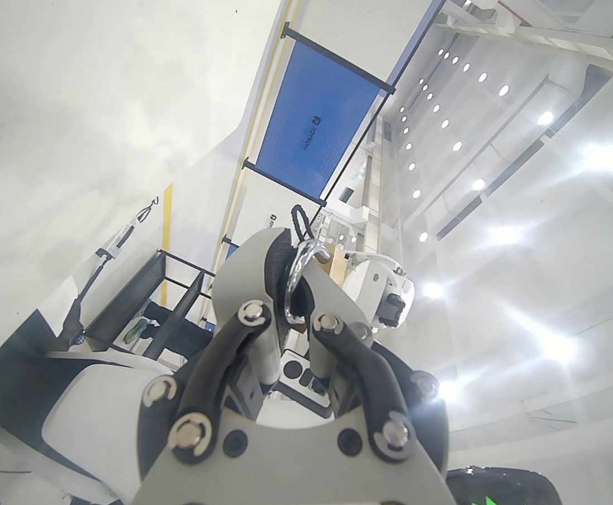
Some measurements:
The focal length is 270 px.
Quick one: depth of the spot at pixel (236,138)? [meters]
2.884 meters
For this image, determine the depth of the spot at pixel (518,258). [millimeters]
5092 millimeters
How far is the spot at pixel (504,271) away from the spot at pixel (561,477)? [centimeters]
349.5 centimeters
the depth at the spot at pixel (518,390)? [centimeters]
449.4 centimeters
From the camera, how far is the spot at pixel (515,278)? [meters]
5.027 meters
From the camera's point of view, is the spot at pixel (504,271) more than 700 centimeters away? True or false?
false
